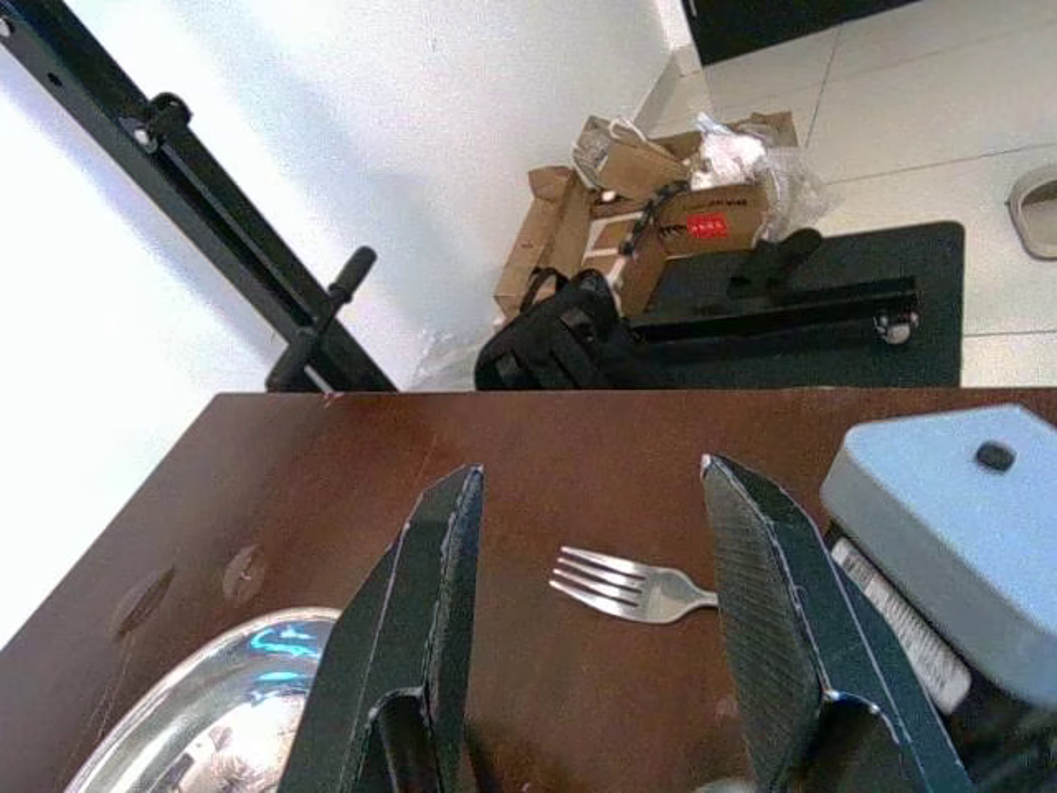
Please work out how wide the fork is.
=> 23 millimetres
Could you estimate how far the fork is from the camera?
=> 254 millimetres
